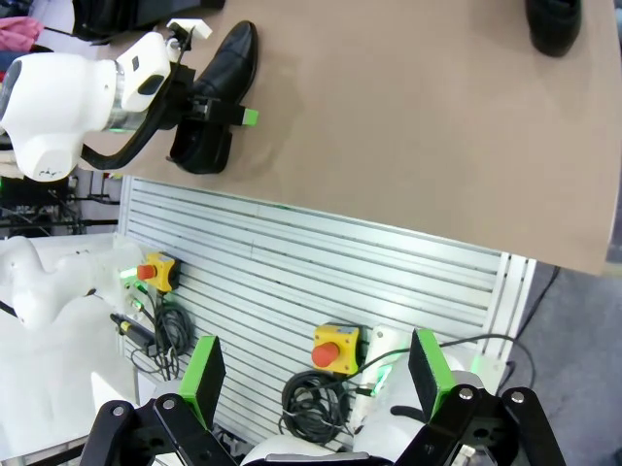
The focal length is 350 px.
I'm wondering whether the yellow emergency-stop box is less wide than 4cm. no
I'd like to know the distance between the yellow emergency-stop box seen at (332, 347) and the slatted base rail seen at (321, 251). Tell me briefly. ~18cm
